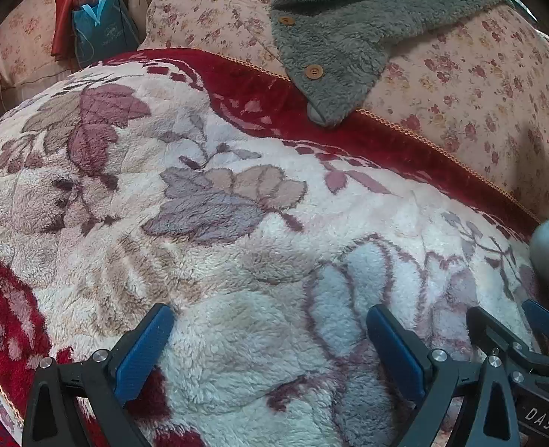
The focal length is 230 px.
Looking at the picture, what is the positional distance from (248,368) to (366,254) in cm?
9.3

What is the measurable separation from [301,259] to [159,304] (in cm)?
8.0

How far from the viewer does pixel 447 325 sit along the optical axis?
0.295 feet

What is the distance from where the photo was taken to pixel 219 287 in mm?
112

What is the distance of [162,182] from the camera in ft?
0.605

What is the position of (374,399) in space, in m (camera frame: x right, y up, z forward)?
(0.044, -0.074, 0.070)

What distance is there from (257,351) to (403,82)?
0.390m

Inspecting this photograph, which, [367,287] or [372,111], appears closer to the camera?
[367,287]

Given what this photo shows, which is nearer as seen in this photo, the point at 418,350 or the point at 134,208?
the point at 418,350

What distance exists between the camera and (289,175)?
0.207 meters

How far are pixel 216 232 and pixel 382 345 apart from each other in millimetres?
114

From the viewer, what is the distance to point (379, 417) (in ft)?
0.208

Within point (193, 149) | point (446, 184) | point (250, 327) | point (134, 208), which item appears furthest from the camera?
point (446, 184)

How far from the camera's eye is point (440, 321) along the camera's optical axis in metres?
0.092

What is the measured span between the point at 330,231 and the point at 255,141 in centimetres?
17.4

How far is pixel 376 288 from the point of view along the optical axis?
0.371ft

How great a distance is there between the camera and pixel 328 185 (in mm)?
196

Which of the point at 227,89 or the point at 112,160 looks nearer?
the point at 112,160

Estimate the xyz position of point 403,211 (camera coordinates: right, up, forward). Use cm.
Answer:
(10.9, 1.1, 17.1)

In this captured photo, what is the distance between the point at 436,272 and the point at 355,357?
0.265 feet

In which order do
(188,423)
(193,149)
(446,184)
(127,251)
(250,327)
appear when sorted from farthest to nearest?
(446,184), (193,149), (127,251), (250,327), (188,423)

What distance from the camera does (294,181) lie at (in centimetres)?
19.9

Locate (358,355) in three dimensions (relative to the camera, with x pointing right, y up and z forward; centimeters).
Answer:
(3.9, -5.9, 8.7)
